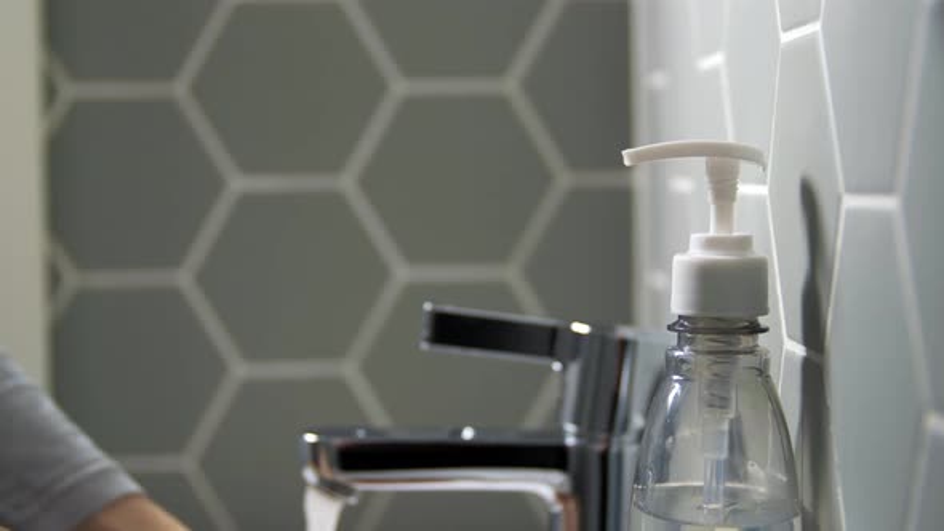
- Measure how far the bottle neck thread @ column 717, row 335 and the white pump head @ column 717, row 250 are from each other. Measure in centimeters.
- approx. 3.0cm
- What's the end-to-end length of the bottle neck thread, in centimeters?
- approx. 3.3cm
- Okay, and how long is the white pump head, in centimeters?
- approx. 5.8cm
